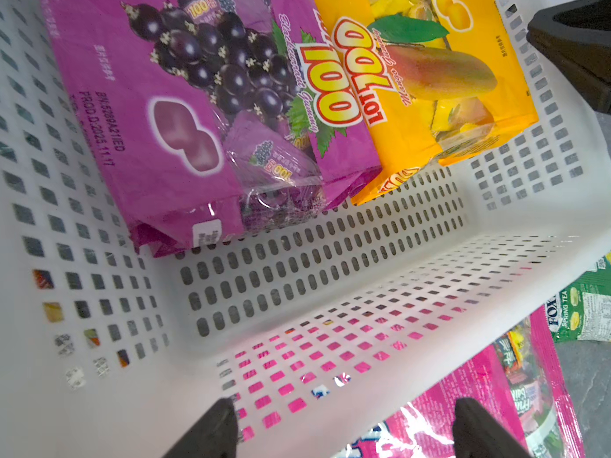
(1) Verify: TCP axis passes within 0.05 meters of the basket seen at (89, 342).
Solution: No
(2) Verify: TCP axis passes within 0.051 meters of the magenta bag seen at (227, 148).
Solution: No
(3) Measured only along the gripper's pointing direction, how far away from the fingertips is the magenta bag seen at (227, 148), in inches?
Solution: 3.6 inches
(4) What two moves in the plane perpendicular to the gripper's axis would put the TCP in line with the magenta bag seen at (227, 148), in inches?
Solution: 2.2 inches to the left / 2.4 inches up
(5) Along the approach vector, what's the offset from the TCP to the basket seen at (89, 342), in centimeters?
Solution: 1.9 centimeters
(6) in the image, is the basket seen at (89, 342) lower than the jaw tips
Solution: No
